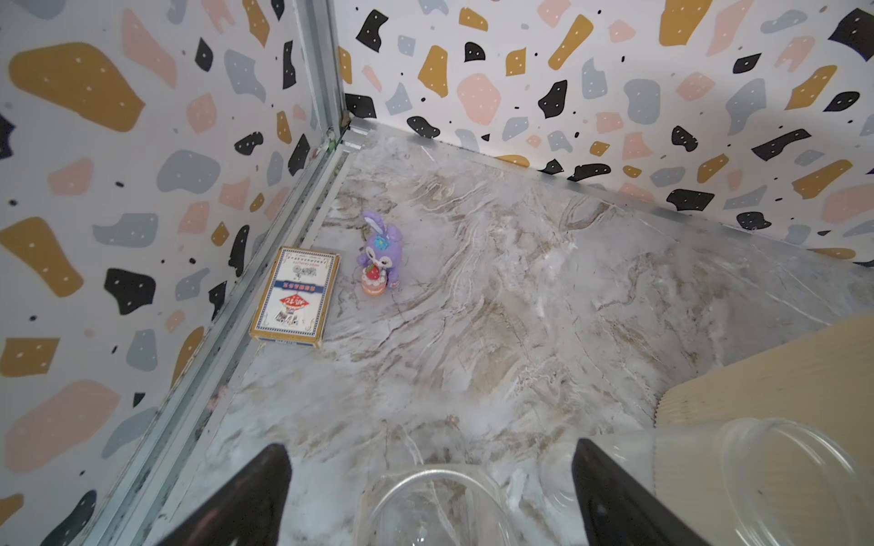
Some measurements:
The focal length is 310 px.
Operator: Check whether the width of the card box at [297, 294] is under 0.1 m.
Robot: yes
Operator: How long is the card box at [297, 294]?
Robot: approximately 0.088 m
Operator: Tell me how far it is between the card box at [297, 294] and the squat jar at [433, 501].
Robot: approximately 0.203 m
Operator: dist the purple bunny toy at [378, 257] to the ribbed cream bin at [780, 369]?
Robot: approximately 0.302 m
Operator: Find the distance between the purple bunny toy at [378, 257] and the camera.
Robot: approximately 0.291 m
